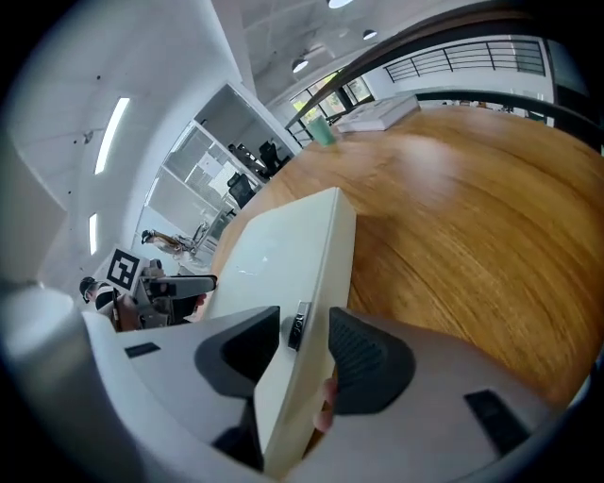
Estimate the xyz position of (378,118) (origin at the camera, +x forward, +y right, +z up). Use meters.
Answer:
(0.270, 0.194, 0.303)

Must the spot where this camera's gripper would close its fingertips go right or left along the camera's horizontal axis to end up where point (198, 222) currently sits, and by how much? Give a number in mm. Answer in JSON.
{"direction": "left", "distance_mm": 2335}

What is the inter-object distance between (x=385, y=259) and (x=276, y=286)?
0.123m

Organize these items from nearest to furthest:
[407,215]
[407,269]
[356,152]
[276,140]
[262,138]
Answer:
[407,269]
[407,215]
[356,152]
[276,140]
[262,138]

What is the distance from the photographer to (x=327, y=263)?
0.129 metres

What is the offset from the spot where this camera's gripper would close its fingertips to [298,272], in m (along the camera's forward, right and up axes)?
(0.032, 0.004, 0.019)

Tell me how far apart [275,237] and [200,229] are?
2757 millimetres

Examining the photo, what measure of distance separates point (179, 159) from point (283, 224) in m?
3.279

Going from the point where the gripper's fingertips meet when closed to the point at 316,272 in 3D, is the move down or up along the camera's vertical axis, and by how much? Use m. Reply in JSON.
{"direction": "up", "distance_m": 0.022}

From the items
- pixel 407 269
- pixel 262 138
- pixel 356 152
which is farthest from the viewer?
pixel 262 138

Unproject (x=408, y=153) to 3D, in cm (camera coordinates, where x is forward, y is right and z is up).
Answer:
(19.8, 19.0, 15.2)

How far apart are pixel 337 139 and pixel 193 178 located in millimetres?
3023

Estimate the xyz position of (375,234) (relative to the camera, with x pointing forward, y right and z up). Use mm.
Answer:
(167, 92, 5)

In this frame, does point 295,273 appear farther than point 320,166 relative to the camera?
No

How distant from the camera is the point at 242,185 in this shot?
7.761ft

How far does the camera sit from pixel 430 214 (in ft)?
0.420

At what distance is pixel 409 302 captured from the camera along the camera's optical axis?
0.104 meters

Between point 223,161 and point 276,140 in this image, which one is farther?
point 276,140

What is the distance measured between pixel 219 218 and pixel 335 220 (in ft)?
9.477

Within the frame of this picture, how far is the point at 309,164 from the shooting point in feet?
1.589

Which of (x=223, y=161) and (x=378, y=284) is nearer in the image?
(x=378, y=284)

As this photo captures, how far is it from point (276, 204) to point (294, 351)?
42.3 cm

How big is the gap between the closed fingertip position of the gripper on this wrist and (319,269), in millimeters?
39

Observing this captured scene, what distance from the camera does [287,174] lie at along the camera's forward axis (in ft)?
1.917

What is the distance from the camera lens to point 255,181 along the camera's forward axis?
2684 millimetres

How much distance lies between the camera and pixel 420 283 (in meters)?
0.105

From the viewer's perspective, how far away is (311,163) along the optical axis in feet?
1.546
